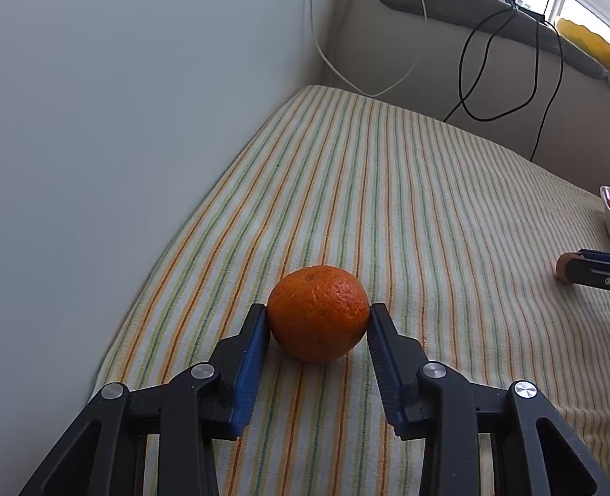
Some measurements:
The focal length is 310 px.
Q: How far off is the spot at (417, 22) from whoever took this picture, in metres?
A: Approx. 0.348 metres
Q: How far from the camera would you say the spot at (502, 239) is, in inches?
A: Approx. 7.9 inches
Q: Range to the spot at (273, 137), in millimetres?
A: Approx. 234 millimetres
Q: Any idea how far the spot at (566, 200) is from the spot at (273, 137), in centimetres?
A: Approx. 33.7 centimetres
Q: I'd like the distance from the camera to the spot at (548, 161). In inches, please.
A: Approx. 17.0 inches
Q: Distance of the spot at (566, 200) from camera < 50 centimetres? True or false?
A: True
